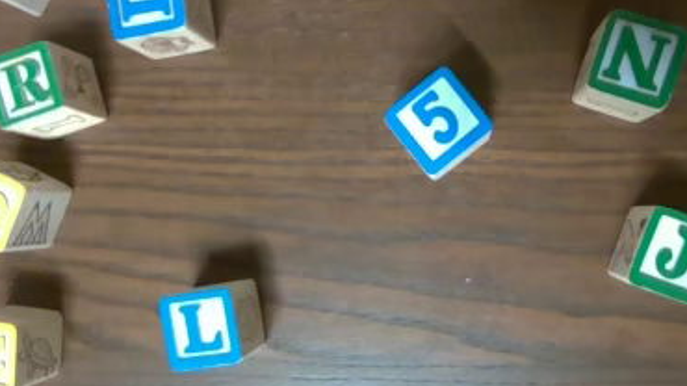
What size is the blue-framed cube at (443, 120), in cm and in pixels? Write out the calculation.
Real size ≈ 3.1 cm
Opposite edges: (406, 150), (473, 96)
Size in the image = √((473 - 406)² + (150 - 96)²) = 86 px
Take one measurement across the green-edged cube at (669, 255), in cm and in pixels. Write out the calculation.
Real size ≈ 3.0 cm
Opposite edges: (657, 293), (684, 214)
Size in the image = √((684 - 657)² + (293 - 214)²) = 83 px
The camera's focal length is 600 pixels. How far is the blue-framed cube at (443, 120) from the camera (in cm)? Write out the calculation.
Depth = focal length · real size / size in the image = 600 · 3.1 / 86 = 21.6 cm
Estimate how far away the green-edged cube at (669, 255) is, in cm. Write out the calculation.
Depth = focal length · real size / size in the image = 600 · 3.0 / 83 = 21.7 cm
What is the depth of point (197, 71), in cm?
26.0
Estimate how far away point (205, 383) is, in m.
0.270
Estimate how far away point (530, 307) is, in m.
0.253
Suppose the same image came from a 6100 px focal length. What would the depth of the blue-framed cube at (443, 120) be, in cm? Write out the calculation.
Depth = focal length · real size / size in the image = 6100 · 3.1 / 86 = 219.9 cm
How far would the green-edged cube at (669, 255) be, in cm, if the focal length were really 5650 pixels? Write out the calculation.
Depth = focal length · real size / size in the image = 5650 · 3.0 / 83 = 204.2 cm
